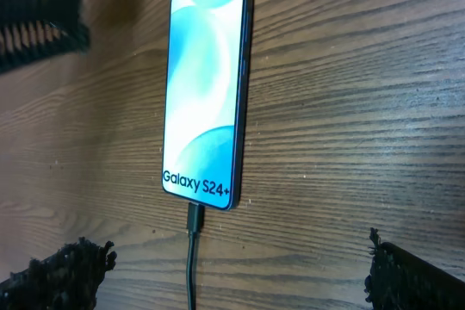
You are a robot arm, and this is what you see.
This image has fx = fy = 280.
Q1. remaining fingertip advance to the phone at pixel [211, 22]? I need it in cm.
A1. roughly 14.0 cm

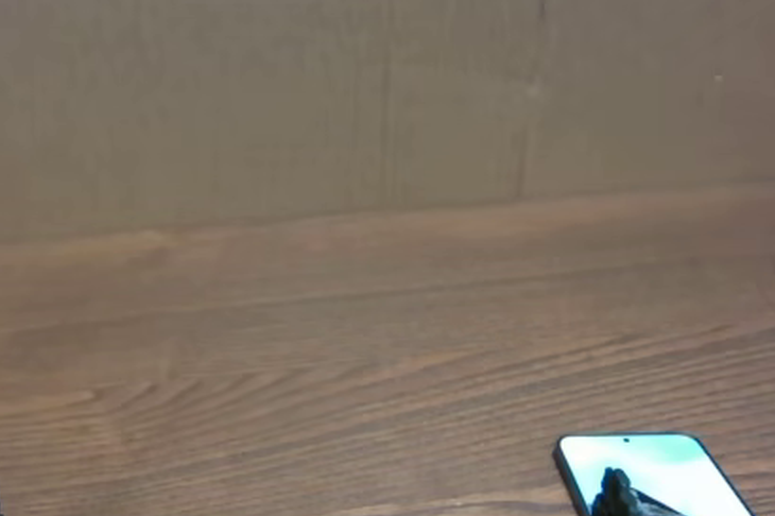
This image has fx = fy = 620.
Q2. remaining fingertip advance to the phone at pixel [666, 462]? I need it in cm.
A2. roughly 17.1 cm

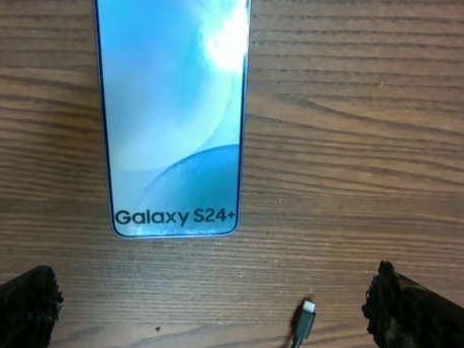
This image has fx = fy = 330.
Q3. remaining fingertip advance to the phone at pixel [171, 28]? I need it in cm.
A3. roughly 10.7 cm

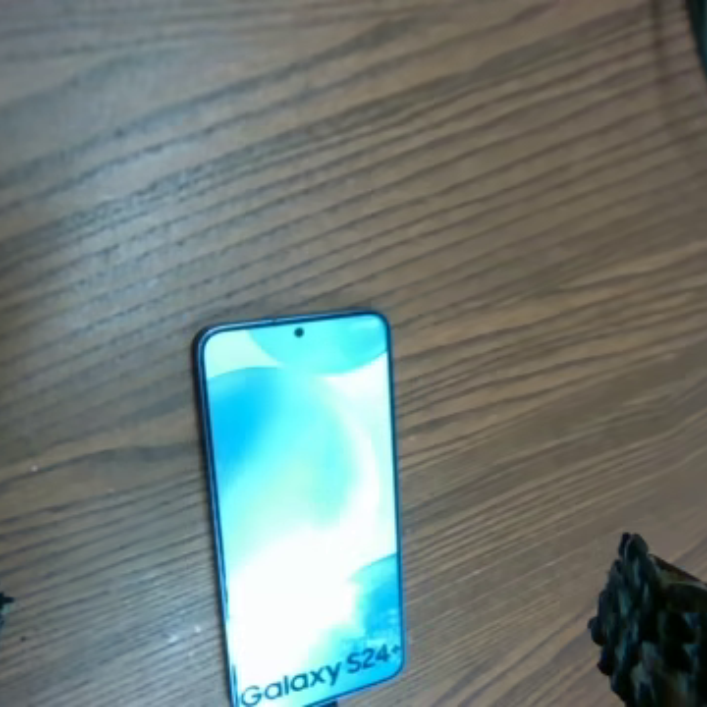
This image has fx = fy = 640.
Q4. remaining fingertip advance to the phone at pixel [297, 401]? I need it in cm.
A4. roughly 13.3 cm

